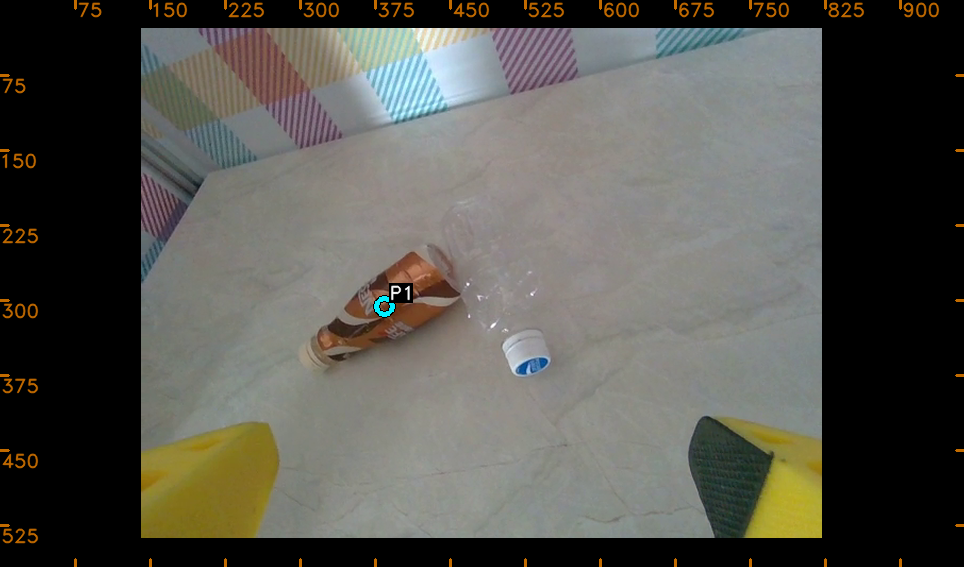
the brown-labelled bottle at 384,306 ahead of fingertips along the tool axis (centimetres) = 24
